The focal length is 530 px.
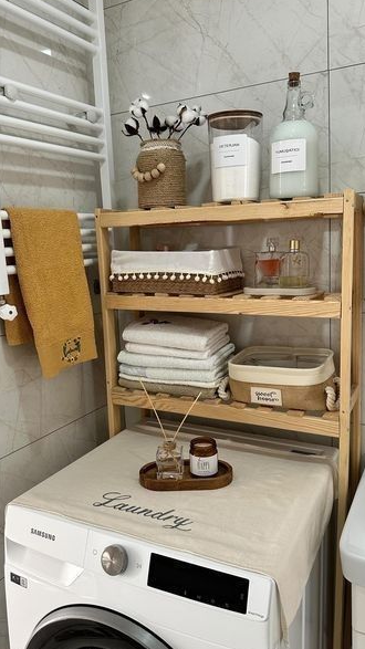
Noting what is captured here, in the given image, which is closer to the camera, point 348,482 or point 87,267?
point 348,482

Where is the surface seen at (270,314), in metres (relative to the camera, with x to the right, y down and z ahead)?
(0.21, -0.02, 1.24)

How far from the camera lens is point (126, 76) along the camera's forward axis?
5.31ft

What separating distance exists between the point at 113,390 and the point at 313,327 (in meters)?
0.59

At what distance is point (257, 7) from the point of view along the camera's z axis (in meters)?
1.39

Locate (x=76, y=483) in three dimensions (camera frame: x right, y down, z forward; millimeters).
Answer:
(-254, 382, 1264)

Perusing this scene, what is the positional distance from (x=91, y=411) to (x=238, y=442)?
1.62 ft

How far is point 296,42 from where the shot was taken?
53.3 inches

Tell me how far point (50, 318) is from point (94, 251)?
1.14 feet

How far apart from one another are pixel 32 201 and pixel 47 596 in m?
0.96

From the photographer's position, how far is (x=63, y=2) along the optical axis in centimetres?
137

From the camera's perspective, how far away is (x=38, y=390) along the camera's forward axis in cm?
146

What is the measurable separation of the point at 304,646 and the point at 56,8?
1.73 meters

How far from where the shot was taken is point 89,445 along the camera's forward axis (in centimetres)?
167

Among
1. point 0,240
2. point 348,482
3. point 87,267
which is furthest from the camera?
point 87,267

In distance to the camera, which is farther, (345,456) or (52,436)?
(52,436)

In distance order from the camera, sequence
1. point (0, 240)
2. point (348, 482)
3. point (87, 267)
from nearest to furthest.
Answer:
point (0, 240), point (348, 482), point (87, 267)

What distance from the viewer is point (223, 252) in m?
1.36

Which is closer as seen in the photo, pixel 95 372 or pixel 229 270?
pixel 229 270

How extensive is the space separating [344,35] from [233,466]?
1.09 metres

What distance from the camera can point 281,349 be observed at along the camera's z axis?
148 cm

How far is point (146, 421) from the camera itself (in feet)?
5.44

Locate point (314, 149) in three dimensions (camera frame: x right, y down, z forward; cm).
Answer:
(30, -40, 119)
